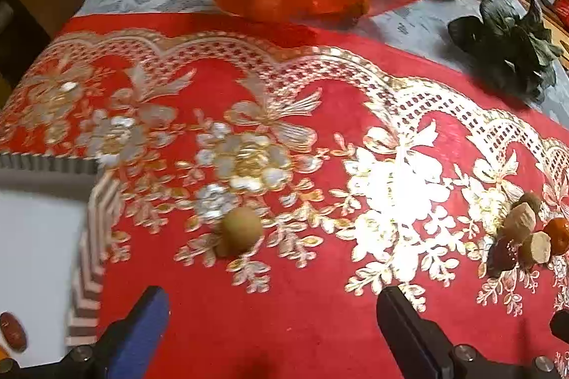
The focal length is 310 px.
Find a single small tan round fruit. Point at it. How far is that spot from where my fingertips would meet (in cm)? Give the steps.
Where the fingertips would meet: at (273, 286), depth ~ 13.1 cm
Single small tan round fruit: at (240, 231), depth ~ 17.2 cm
Ahead = object depth - fingertip depth = 17.2 - 13.1 = 4.1 cm
Right of the fingertips ~ -1.9 cm
Down from the fingertips ~ -2.1 cm
Distance = sqrt(ahead**2 + right**2 + down**2) = sqrt(4.1**2 + (-1.9)**2 + (-2.1)**2) = 5.0 cm
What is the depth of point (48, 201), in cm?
18.3
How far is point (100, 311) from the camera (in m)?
0.163
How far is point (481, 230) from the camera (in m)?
0.205
